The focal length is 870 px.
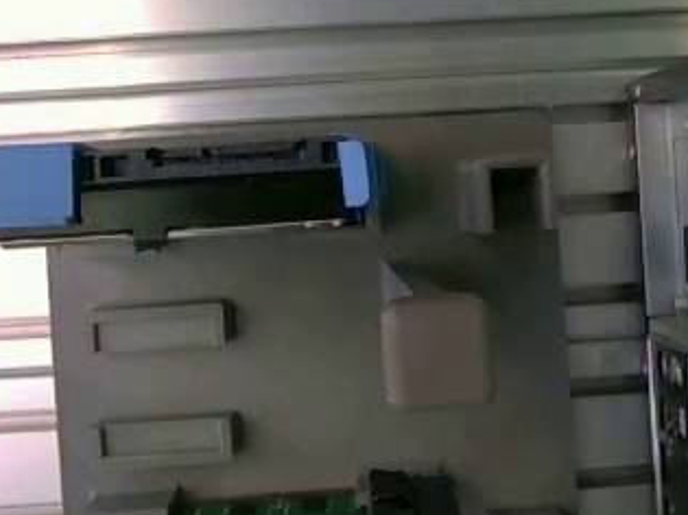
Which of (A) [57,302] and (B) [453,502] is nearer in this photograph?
(B) [453,502]

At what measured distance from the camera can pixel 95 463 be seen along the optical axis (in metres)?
0.363

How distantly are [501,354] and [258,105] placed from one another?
149 millimetres

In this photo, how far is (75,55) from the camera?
0.370 metres

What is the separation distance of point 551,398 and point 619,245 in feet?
0.237

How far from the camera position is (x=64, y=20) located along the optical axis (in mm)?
369

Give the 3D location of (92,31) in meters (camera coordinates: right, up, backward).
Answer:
(-0.109, 0.098, -0.369)

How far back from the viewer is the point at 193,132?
37.3 centimetres

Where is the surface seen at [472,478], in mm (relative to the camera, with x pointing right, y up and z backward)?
(55, -93, -376)

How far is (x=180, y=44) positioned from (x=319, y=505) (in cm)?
20.2

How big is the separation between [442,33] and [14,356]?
0.232 meters

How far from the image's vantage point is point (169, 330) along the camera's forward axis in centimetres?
36.2

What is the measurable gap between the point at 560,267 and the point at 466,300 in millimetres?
151

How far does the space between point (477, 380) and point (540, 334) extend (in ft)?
0.490

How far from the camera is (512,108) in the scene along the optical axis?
0.372 m

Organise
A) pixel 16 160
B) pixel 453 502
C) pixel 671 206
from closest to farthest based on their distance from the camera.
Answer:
1. pixel 453 502
2. pixel 16 160
3. pixel 671 206

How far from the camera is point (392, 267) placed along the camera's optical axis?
365 mm

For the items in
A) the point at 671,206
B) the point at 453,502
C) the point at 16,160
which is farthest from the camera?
the point at 671,206

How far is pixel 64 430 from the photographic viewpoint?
372mm

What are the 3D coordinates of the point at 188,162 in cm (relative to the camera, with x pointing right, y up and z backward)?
(-3.9, 2.4, -22.0)

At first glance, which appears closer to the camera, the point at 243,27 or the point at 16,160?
the point at 16,160

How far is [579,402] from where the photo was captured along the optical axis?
380 millimetres

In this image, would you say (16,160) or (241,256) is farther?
(241,256)
